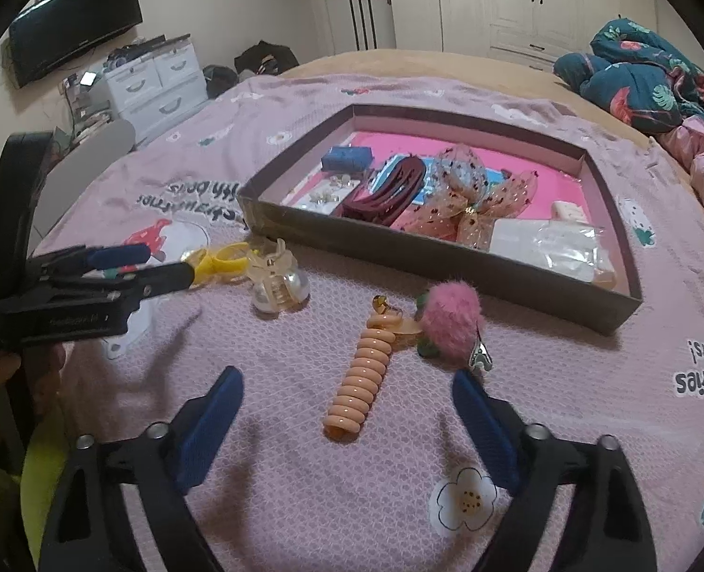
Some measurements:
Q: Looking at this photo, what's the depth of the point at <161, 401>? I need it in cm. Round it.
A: around 14cm
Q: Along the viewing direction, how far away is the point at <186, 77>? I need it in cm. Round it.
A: around 102cm
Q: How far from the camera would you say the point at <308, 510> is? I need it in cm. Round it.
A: around 10cm
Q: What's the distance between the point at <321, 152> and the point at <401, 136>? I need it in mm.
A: around 104mm
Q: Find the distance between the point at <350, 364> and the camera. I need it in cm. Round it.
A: around 15cm
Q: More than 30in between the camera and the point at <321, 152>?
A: nope
